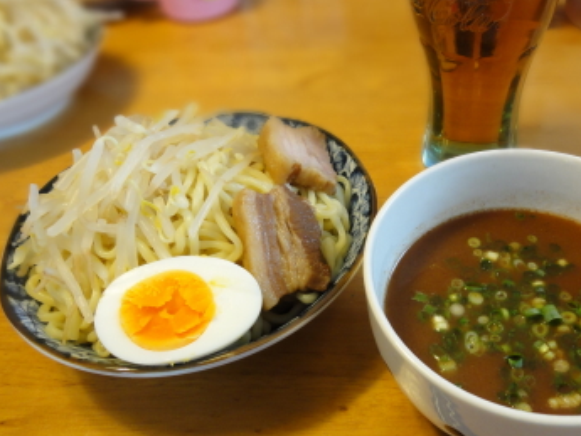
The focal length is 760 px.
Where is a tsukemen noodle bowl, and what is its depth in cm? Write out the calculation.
Position in the image: (184, 241)
Edges: (2, 298), (373, 187)
Apparent size = sqrt((373 - 2)**2 + (298 - 187)**2) = 387 px
Physical size ~ 16.5 cm
Depth = focal length * physical size / apparent size = 760 * 16.5 / 387 = 32.4 cm
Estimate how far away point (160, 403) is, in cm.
29.8
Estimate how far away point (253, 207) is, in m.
0.32
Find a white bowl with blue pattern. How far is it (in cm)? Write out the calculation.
Position in the image: (245, 344)
Edges: (29, 344), (376, 209)
Apparent size = sqrt((376 - 29)**2 + (344 - 209)**2) = 372 px
Physical size ~ 14.6 cm
Depth = focal length * physical size / apparent size = 760 * 14.6 / 372 = 29.8 cm
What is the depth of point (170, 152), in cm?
35.4
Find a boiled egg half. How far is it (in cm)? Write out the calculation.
Position in the image: (177, 310)
Edges: (96, 327), (260, 292)
Apparent size = sqrt((260 - 96)**2 + (327 - 292)**2) = 168 px
Physical size ~ 6.5 cm
Depth = focal length * physical size / apparent size = 760 * 6.5 / 168 = 29.4 cm
